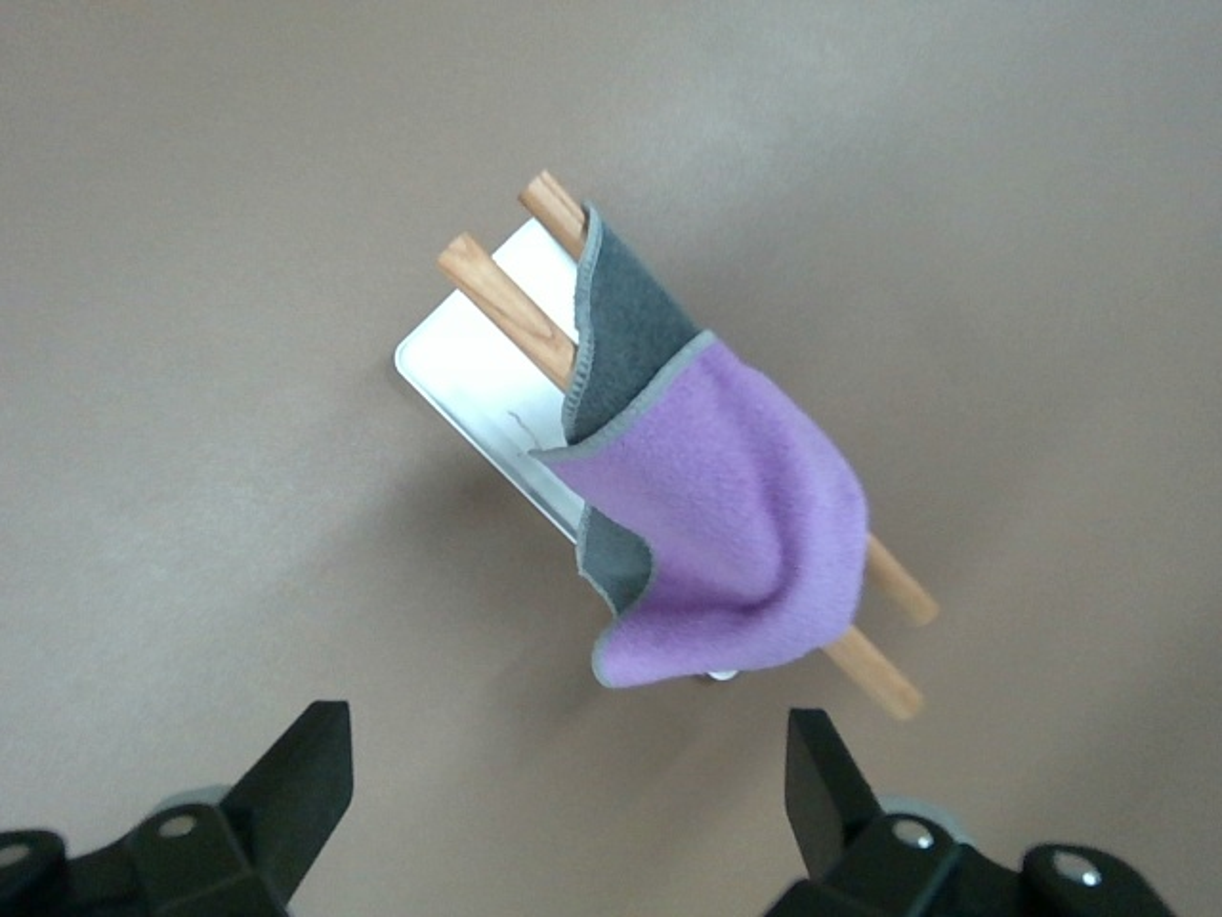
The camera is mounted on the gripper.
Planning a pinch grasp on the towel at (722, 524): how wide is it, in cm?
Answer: 9.2 cm
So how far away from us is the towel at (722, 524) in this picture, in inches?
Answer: 10.1 in
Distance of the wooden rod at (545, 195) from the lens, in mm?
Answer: 263 mm
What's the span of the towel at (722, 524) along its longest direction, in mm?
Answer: 150 mm
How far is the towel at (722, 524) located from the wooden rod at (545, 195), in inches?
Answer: 5.2 in
